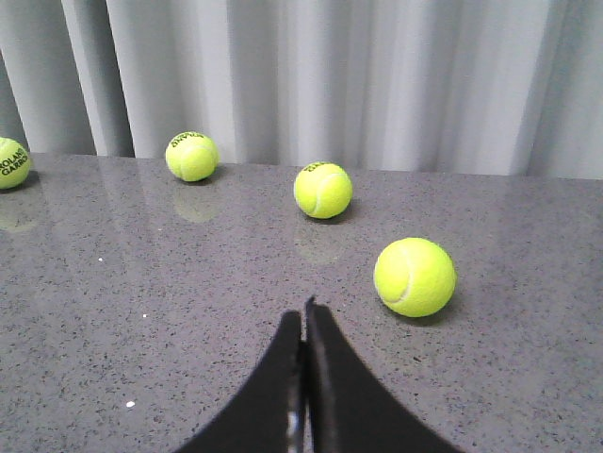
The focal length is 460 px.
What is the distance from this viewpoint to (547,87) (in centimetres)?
61.8

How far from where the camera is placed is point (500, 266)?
1.506ft

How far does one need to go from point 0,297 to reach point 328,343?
17.26 inches

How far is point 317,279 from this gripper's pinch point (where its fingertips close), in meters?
0.326

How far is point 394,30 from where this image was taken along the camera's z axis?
0.596 m

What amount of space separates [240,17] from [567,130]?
46.6cm

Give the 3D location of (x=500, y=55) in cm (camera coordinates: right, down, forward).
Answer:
(24.9, -20.5, 59.2)

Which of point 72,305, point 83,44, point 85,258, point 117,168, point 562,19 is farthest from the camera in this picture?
point 117,168

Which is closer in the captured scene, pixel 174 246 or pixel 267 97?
pixel 174 246

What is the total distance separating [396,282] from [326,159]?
0.347 meters

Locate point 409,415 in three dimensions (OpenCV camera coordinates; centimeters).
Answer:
(1.6, 3.0, 7.1)

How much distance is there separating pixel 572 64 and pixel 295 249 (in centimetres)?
43.5

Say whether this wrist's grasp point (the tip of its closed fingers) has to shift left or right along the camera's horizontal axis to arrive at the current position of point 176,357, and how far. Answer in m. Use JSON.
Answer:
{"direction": "left", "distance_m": 0.099}

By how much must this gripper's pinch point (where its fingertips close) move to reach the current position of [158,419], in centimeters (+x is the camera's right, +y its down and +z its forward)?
(-9.8, 10.3, 19.2)

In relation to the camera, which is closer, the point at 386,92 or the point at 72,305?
the point at 72,305

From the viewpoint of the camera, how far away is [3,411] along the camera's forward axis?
1.037 ft

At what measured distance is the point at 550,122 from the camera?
64.1cm

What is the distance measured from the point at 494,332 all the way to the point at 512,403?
0.070 m

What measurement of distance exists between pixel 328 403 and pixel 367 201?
0.523m

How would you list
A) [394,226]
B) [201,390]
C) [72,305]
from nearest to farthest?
[201,390] → [72,305] → [394,226]

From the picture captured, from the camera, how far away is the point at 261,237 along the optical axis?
0.512m

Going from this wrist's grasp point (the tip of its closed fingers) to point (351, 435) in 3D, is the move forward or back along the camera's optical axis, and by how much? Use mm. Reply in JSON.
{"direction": "back", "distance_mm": 52}

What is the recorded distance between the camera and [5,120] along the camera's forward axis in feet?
2.421

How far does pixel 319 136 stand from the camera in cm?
67.0

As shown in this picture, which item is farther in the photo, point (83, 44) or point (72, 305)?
point (83, 44)

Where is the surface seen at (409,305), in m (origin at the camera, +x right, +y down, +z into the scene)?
(0.084, 0.071, 0.370)

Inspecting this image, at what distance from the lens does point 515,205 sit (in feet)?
1.883
